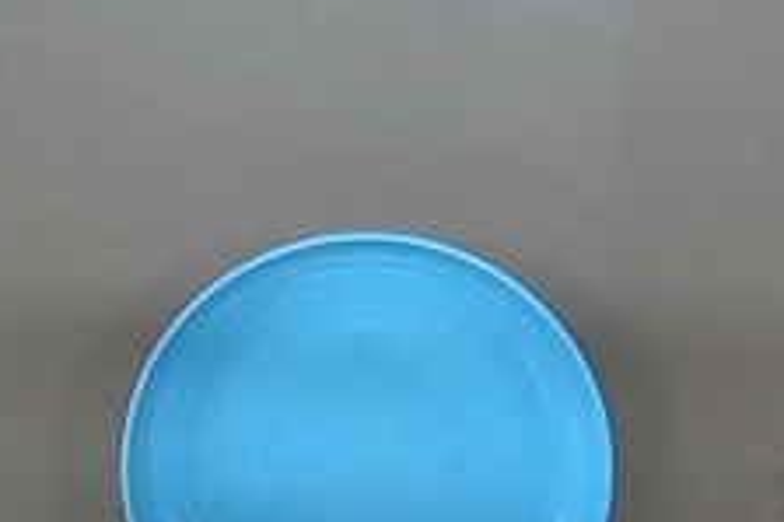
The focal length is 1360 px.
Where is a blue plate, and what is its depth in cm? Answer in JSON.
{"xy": [365, 436], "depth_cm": 56.8}
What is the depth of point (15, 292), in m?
0.562
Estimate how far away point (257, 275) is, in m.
0.541
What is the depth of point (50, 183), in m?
0.555
